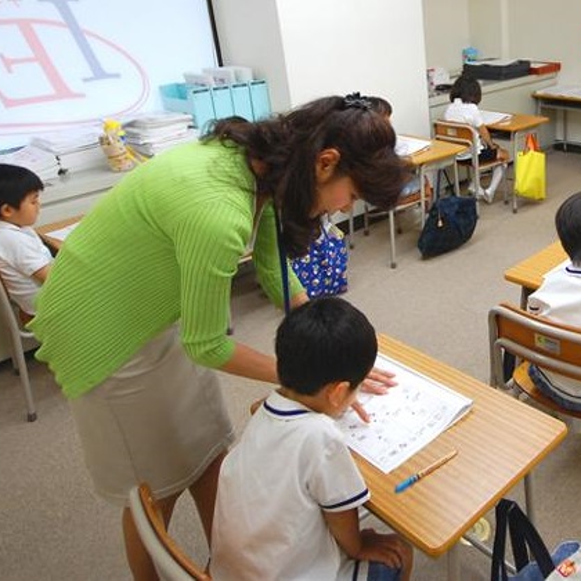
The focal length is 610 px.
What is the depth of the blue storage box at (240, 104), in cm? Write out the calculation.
Opposite edges: (244, 83), (249, 120)
Physical span across the view ≈ 22.8 cm
Apparent span = sqrt((249 - 244)^2 + (120 - 83)^2) = 37 px
Depth = focal length * physical span / apparent span = 610 * 22.8 / 37 = 375.9 cm
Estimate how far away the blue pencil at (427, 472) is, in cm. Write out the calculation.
Opposite edges: (394, 492), (455, 451)
Physical span across the view ≈ 13.5 cm
Apparent span = sqrt((455 - 394)^2 + (492 - 451)^2) = 73 px
Depth = focal length * physical span / apparent span = 610 * 13.5 / 73 = 112.8 cm
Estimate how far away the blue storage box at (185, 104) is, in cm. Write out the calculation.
Opposite edges: (160, 86), (215, 118)
Physical span across the view ≈ 37.8 cm
Apparent span = sqrt((215 - 160)^2 + (118 - 86)^2) = 64 px
Depth = focal length * physical span / apparent span = 610 * 37.8 / 64 = 360.3 cm
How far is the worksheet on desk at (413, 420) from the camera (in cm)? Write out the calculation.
Opposite edges: (428, 376), (373, 466)
Physical span across the view ≈ 21.5 cm
Apparent span = sqrt((428 - 373)^2 + (466 - 376)^2) = 105 px
Depth = focal length * physical span / apparent span = 610 * 21.5 / 105 = 124.9 cm
